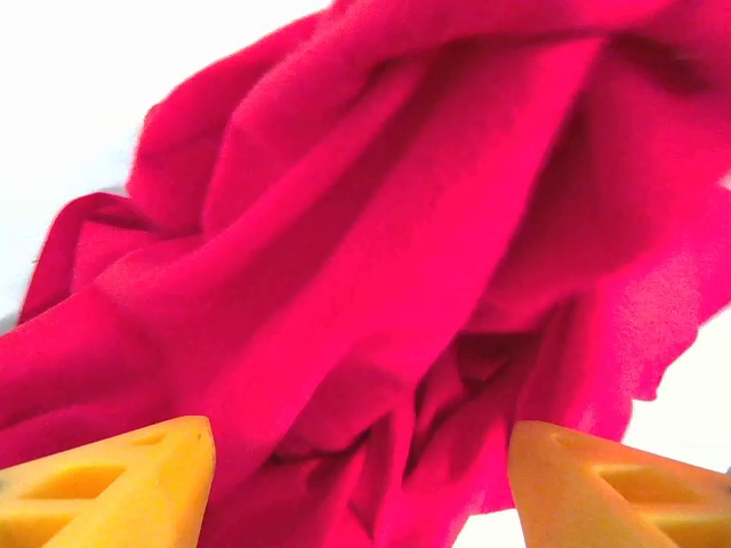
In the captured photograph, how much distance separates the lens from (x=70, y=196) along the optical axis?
23.5 centimetres

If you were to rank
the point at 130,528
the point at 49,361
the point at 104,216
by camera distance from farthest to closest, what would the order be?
the point at 104,216 > the point at 49,361 > the point at 130,528

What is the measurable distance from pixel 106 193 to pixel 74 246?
3.1 centimetres

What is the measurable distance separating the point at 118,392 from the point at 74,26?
0.246 metres

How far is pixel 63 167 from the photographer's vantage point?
241mm

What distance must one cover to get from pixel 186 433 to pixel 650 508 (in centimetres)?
7.5

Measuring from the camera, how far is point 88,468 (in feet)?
0.237

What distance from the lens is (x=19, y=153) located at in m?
0.238

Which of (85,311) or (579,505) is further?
(85,311)

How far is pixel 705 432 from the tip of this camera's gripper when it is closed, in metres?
0.280

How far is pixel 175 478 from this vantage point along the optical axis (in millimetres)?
77

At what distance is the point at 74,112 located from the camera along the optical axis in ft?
0.837

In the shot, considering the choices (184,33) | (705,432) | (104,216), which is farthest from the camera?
(184,33)

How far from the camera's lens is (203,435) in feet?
0.293

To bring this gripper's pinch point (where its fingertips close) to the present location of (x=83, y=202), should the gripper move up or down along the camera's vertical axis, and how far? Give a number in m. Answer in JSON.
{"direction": "up", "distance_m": 0.071}

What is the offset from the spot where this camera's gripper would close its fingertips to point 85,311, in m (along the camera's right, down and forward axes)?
(-0.103, -0.022, 0.073)

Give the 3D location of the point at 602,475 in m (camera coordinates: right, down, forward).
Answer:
(0.038, 0.031, 0.070)

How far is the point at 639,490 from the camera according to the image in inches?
2.85

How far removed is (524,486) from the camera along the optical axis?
0.284ft

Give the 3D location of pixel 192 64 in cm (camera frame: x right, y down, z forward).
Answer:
(-10.7, -13.8, 28.8)

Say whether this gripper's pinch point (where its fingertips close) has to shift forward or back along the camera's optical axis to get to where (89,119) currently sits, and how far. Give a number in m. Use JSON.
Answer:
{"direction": "forward", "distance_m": 0.162}

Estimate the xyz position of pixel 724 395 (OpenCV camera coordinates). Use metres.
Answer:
(0.234, 0.075, 0.283)

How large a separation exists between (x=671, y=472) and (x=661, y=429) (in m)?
0.241

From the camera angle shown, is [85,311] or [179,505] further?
[85,311]

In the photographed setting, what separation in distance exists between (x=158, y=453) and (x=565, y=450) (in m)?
0.069

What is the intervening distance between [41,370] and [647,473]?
0.187 metres
